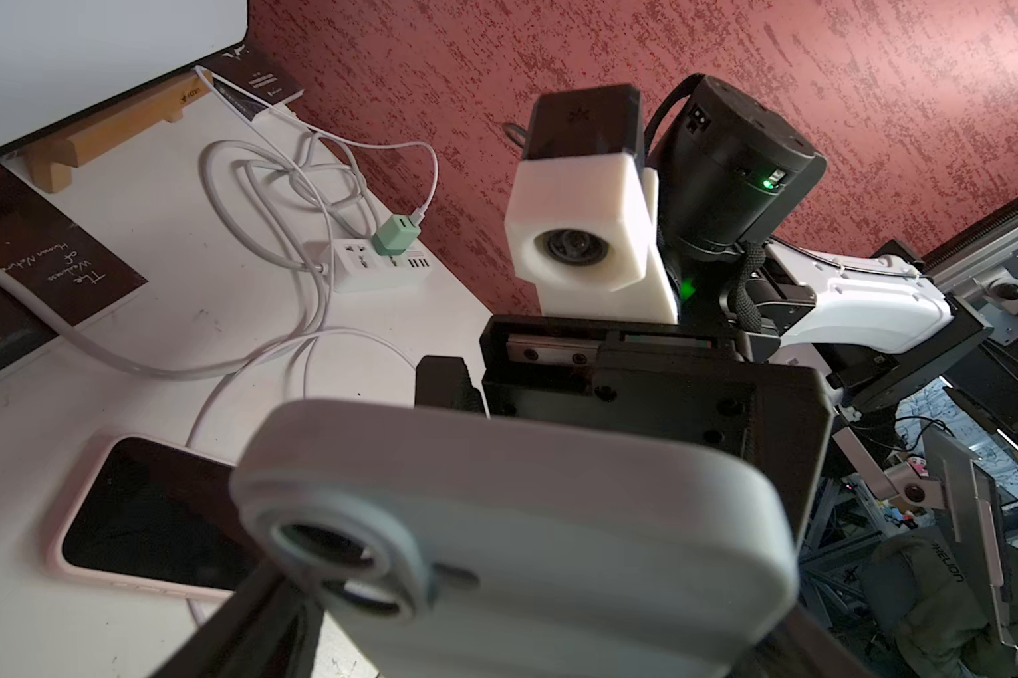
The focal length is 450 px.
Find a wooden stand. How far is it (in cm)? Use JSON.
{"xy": [70, 147], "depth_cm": 31.2}
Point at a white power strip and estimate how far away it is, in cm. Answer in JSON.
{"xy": [362, 270], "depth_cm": 50.5}
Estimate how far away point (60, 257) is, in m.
0.31
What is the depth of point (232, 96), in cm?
54.9
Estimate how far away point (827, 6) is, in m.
0.56
